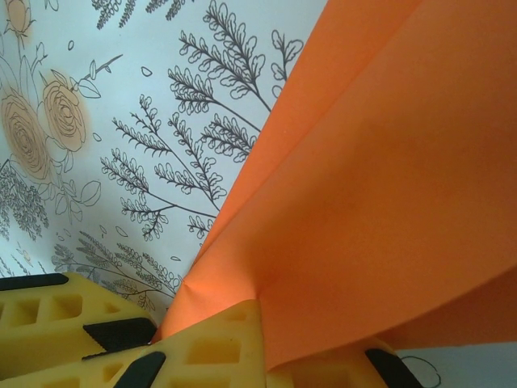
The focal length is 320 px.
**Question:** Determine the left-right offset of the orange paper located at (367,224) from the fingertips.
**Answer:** Something like 1.9 centimetres to the right.

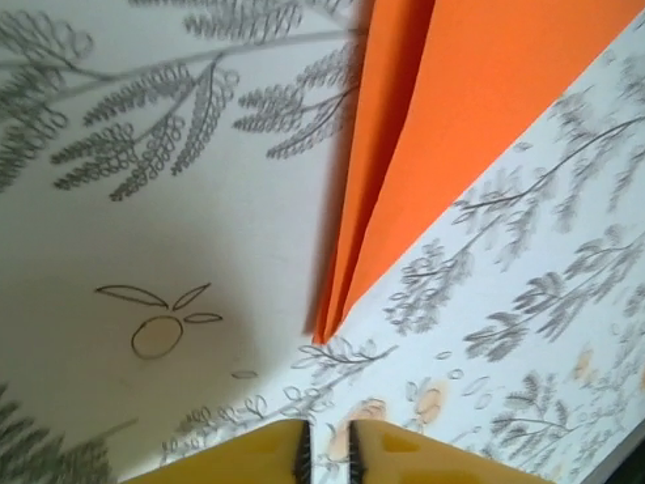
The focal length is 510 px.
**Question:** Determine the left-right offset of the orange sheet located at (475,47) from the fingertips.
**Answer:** Something like 2.9 centimetres to the right.

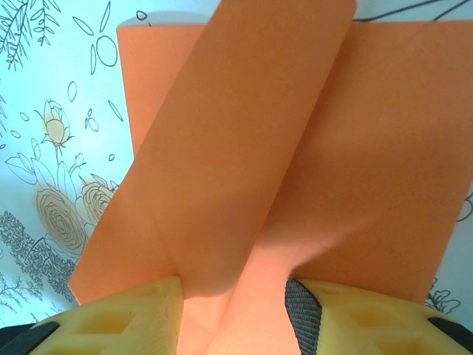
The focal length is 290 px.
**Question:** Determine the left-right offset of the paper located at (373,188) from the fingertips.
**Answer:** Something like 3.0 centimetres to the right.

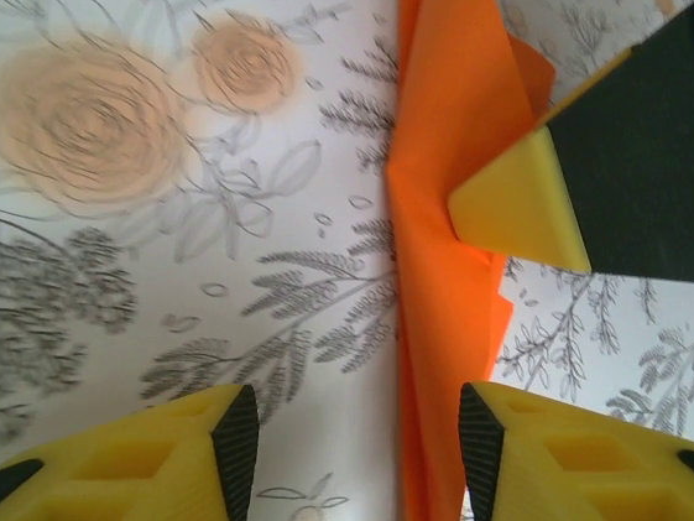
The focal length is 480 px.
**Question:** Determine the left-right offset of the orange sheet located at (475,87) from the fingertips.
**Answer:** Something like 3.4 centimetres to the right.

